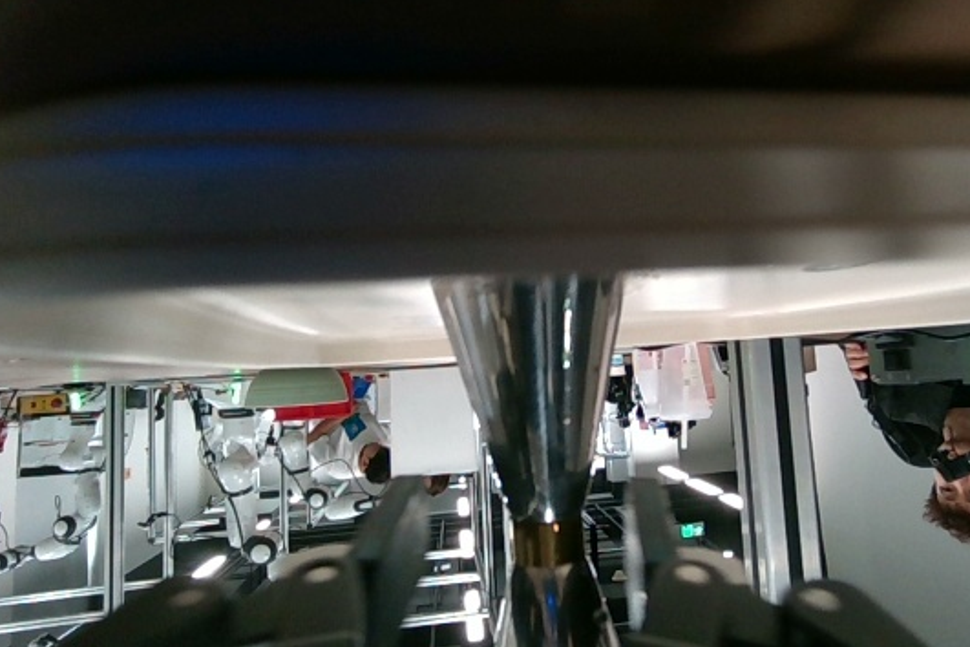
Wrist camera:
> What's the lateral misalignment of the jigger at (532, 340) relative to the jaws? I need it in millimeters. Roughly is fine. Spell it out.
right by five millimetres
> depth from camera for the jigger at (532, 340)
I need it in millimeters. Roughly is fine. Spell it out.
one hundred nine millimetres
